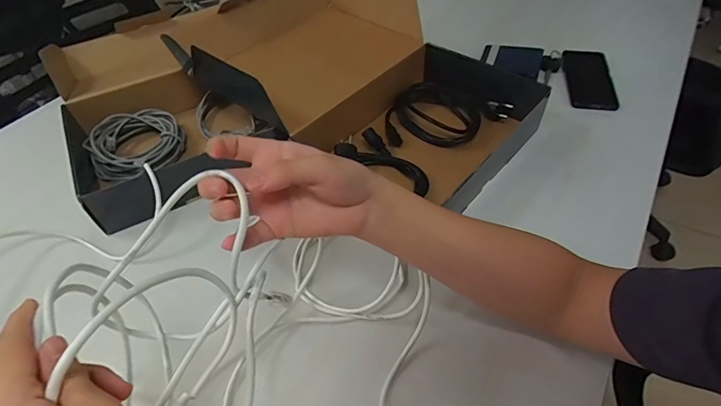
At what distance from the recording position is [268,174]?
0.316m

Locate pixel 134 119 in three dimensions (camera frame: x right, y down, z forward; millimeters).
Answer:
(-371, -137, 703)

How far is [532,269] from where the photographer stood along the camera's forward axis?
0.419m

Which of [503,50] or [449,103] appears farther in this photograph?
[503,50]

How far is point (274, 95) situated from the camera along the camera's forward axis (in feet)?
2.121

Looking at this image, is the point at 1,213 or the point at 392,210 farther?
the point at 1,213

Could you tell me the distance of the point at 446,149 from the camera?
2.242 ft

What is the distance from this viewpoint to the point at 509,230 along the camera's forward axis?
430 millimetres

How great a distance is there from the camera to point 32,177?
0.711 meters

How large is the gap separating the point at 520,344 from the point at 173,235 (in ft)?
1.458

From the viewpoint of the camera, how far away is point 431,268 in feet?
1.347

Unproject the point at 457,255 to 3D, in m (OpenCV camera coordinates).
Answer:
(0.093, 0.050, 0.411)

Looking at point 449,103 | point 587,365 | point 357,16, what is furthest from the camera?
point 357,16

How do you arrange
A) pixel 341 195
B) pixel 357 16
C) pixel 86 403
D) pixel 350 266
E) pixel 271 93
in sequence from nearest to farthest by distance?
pixel 86 403 < pixel 341 195 < pixel 350 266 < pixel 271 93 < pixel 357 16

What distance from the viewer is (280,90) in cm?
66.0

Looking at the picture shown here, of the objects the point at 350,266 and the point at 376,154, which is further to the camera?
the point at 376,154

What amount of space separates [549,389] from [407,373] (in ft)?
0.487

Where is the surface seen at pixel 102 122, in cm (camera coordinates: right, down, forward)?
(-42.3, -13.2, 70.3)

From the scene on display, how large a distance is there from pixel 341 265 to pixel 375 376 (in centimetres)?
13.6

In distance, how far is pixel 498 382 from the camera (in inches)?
18.13

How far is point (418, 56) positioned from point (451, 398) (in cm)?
55.0

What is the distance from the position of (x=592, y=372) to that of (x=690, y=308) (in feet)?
0.519

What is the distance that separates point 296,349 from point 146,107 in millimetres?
505
